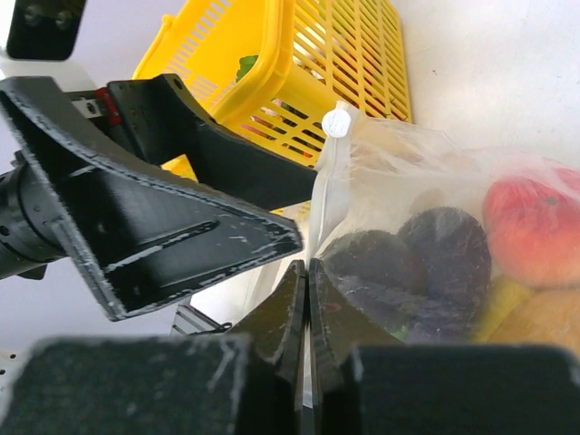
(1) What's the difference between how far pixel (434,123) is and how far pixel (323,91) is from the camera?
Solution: 114 millimeters.
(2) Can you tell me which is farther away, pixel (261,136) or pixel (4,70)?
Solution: Pixel (261,136).
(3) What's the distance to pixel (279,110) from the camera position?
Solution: 330 millimeters.
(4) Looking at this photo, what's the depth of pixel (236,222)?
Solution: 162 millimeters.
